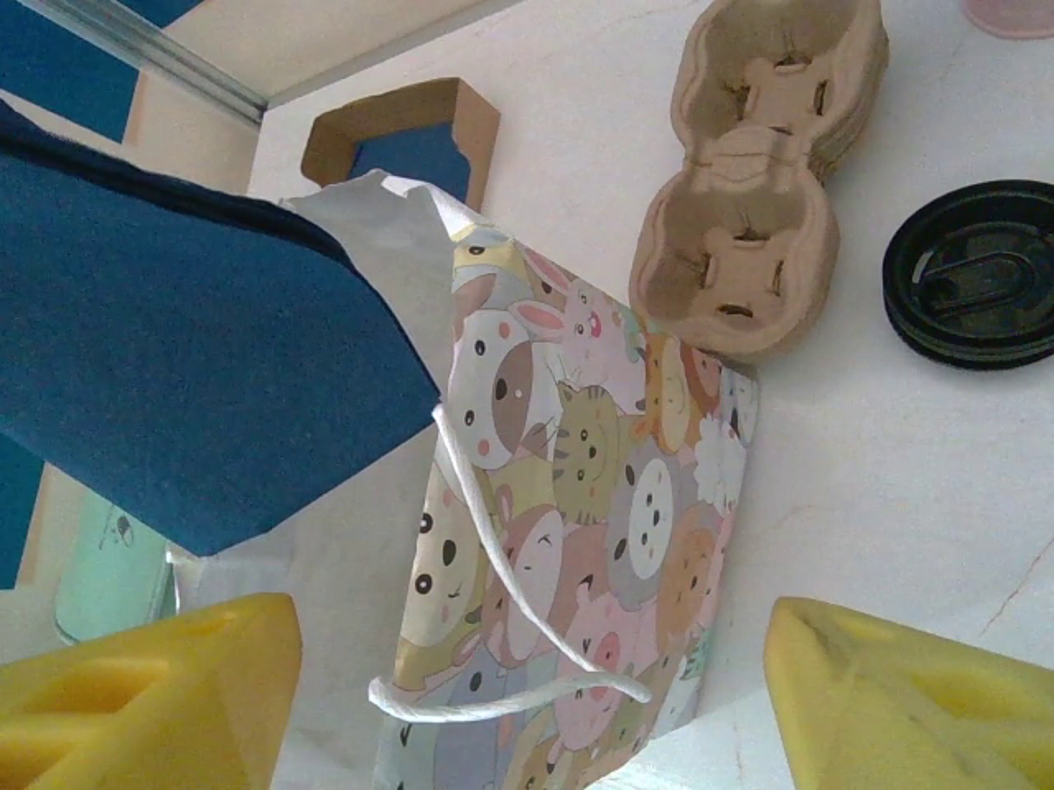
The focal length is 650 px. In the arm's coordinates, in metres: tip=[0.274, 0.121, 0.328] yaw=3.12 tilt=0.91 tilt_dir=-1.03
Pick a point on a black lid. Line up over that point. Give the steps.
Black lid: pixel (967, 270)
Going straight down, the gripper lands at: (863, 586)
Gap right in the picture: about 0.070 m
Gap up in the picture: about 0.155 m
Picture right, in the arm's axes = (cos(yaw), sin(yaw)) = (cos(3.12), sin(3.12)) = (-1.000, 0.022)
Picture up, in the arm's axes = (-sin(yaw), cos(yaw)) = (-0.022, -1.000)
Move = gap right * picture right + gap up * picture up = 0.070 * (-1.000, 0.022) + 0.155 * (-0.022, -1.000) = (-0.073, -0.153) m
Goal = tip + move = (0.274, 0.121) + (-0.073, -0.153) = (0.201, -0.032) m
Length of the move = sqrt((-0.073)^2 + (-0.153)^2) = 0.170 m
Lined up already (within 0.02 m)? 0.170 >= 0.02, so no
